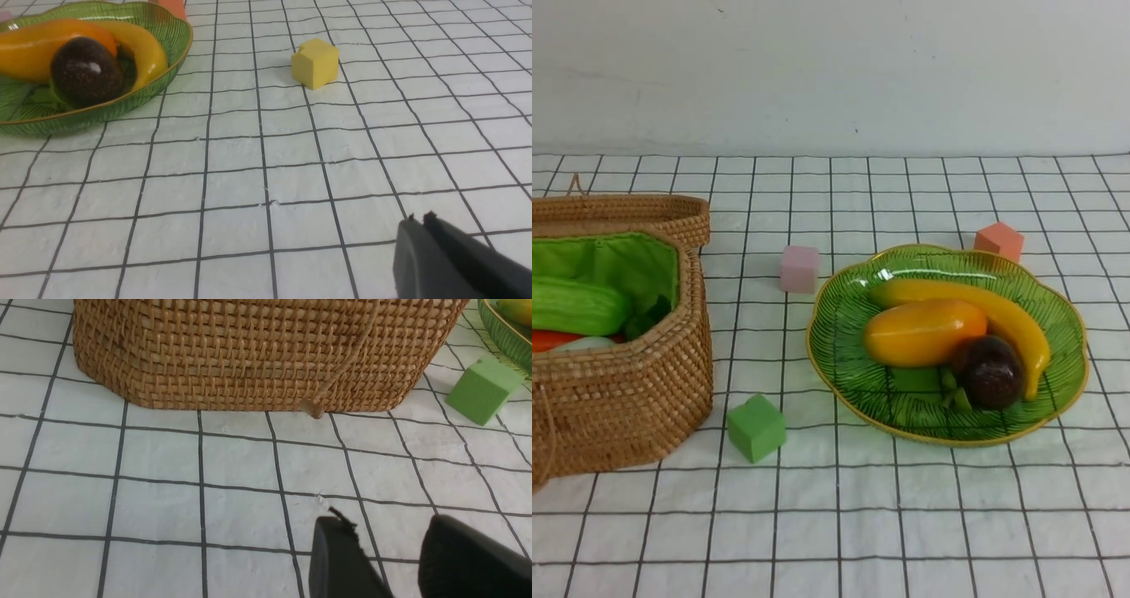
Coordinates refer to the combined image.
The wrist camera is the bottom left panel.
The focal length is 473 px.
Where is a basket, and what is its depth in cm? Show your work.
Pixel: (262, 325)
Endpoints: (72, 327), (453, 327)
Apparent size = 453 − 72 = 381 px
True size ≈ 24.9 cm
Depth = focal length × true size / apparent size = 473 × 24.9 / 381 = 30.9 cm
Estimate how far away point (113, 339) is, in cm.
29.3
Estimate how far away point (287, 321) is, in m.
0.282
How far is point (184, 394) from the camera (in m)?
0.311
